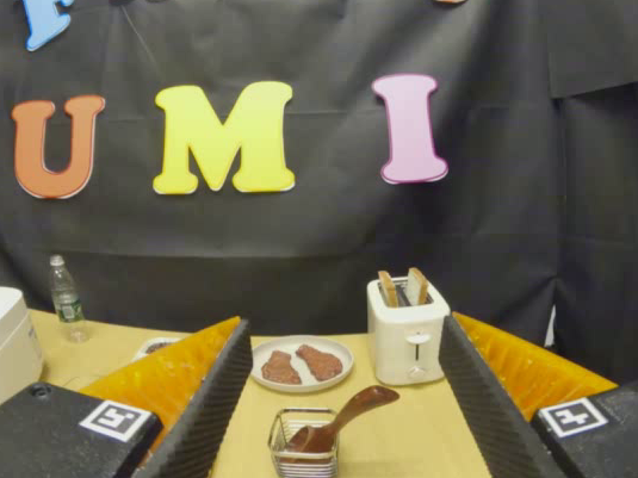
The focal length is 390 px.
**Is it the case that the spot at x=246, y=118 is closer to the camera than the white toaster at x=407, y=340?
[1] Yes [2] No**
[2]

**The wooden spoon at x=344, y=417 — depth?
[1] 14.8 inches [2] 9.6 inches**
[1]

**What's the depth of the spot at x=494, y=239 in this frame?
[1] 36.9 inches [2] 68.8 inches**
[1]

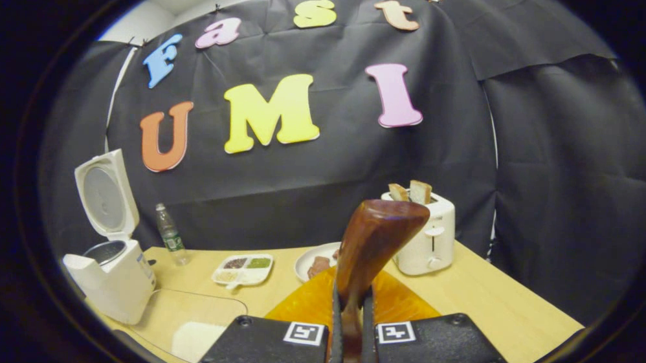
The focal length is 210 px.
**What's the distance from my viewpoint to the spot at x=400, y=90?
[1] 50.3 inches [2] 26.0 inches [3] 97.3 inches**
[2]

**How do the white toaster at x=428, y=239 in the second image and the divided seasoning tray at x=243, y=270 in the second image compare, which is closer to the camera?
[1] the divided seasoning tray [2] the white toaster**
[2]

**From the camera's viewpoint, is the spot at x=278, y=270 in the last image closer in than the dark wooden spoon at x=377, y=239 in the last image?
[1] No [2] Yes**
[1]

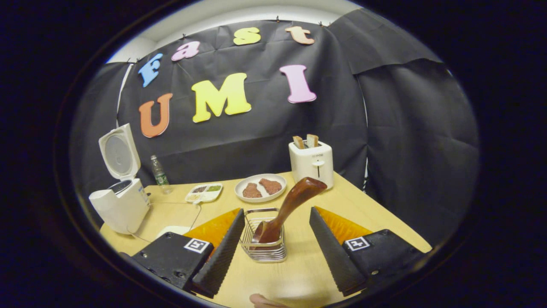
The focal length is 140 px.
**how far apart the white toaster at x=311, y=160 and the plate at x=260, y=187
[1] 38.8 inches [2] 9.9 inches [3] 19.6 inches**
[2]

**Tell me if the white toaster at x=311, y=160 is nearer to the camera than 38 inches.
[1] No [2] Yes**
[2]

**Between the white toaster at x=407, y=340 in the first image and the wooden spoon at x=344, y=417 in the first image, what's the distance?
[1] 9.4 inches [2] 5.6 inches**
[1]

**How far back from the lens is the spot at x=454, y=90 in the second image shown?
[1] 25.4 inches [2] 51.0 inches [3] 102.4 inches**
[1]

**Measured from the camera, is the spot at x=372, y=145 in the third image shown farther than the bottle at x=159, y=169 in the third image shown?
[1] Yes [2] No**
[1]

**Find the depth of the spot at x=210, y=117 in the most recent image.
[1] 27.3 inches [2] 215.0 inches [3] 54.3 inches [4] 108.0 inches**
[1]

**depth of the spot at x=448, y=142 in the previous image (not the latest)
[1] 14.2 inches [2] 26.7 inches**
[2]

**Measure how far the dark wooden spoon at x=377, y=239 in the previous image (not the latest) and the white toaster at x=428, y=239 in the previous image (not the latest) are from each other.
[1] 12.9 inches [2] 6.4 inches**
[1]

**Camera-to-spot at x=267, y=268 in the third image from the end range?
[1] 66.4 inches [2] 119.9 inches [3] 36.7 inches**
[3]

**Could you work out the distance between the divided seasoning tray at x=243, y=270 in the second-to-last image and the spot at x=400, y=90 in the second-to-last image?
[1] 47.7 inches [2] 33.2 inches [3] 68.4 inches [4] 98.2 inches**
[2]

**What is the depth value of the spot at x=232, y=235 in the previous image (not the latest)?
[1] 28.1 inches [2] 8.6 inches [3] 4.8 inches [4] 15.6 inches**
[1]

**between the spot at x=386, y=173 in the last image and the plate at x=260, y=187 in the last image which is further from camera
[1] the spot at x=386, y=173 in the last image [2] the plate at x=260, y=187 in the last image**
[1]

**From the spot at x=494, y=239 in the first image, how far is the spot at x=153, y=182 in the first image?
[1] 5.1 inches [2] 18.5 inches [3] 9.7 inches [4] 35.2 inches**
[4]

